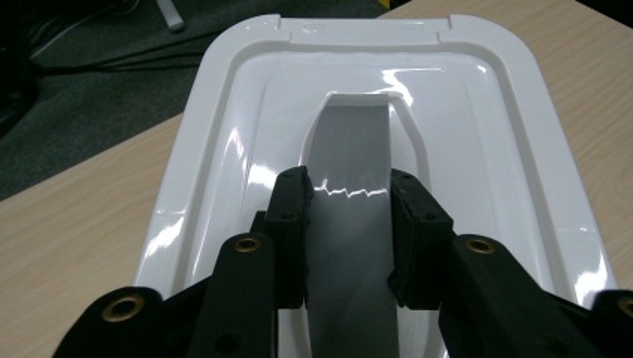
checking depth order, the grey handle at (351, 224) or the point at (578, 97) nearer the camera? Of the grey handle at (351, 224) and the point at (578, 97), nearest the camera position is the grey handle at (351, 224).
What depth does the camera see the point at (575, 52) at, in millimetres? The z-distance from the camera to the point at (575, 52) is 395 mm.
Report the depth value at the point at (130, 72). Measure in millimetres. In camera coordinates, the point at (130, 72) has a depth of 1361 mm.
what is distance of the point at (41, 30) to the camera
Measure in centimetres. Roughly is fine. Looking through the camera, the point at (41, 30) is about 155 cm away.
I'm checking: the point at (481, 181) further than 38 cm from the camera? No.
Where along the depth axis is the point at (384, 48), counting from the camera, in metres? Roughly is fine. From the lens, the point at (384, 48) is about 0.19 m away.
